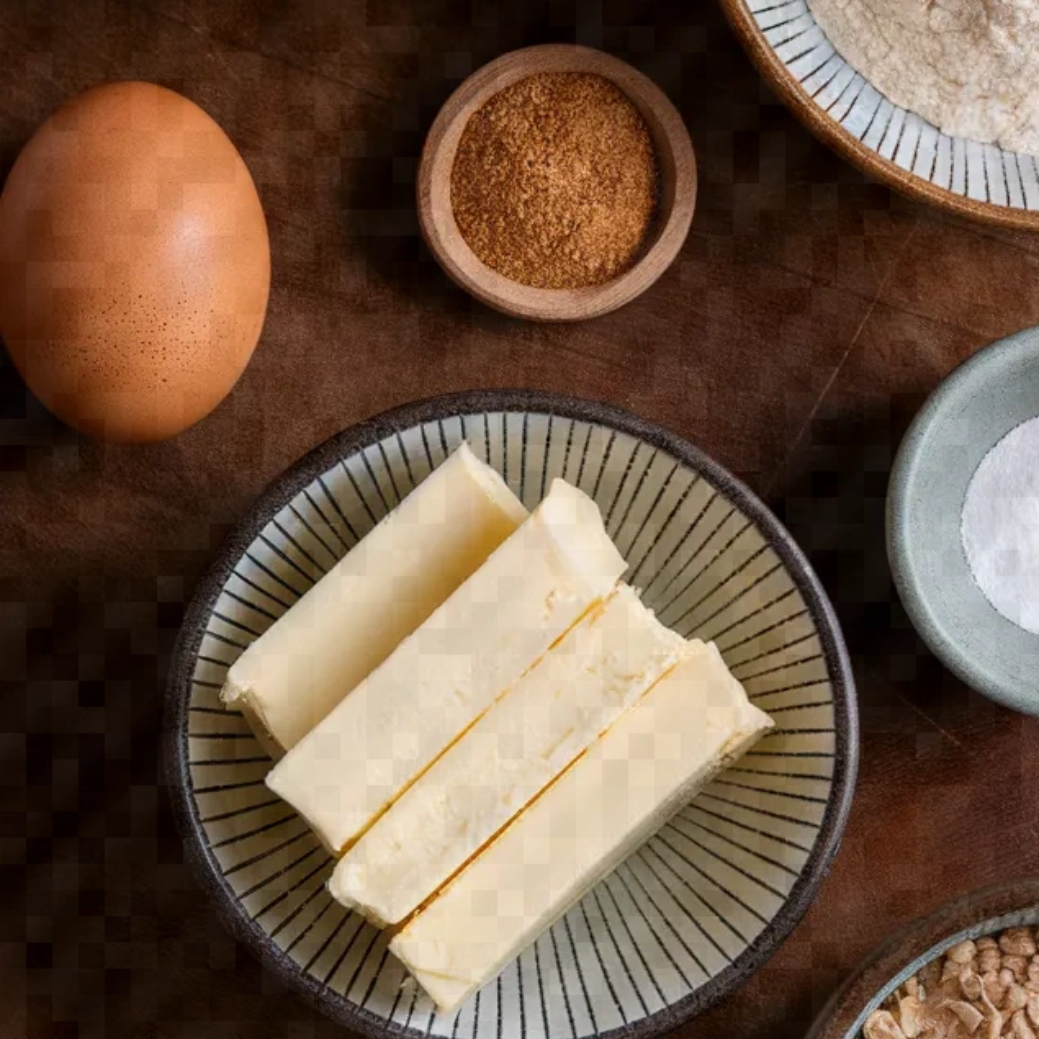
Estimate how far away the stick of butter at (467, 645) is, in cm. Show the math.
Opposite edges: (602, 517), (304, 820)
Real size ≈ 6.6 cm
Apparent size = √((602 - 304)² + (820 - 517)²) = 425 px
Focal length ≈ 3510 px
Depth = focal length · real size / apparent size = 3510 · 6.6 / 425 = 54.5 cm
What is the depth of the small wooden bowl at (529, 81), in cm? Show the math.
Opposite edges: (416, 182), (696, 182)
Real size ≈ 4.7 cm
Apparent size = 696 - 416 = 280 px
Depth = focal length · real size / apparent size = 3510 · 4.7 / 280 = 58.9 cm
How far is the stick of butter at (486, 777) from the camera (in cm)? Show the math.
Opposite edges: (349, 909), (654, 614)
Real size ≈ 6.6 cm
Apparent size = √((654 - 349)² + (909 - 614)²) = 424 px
Depth = focal length · real size / apparent size = 3510 · 6.6 / 424 = 54.6 cm
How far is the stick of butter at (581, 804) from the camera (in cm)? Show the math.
Opposite edges: (409, 971), (736, 680)
Real size ≈ 6.9 cm
Apparent size = √((736 - 409)² + (971 - 680)²) = 438 px
Depth = focal length · real size / apparent size = 3510 · 6.9 / 438 = 55.3 cm
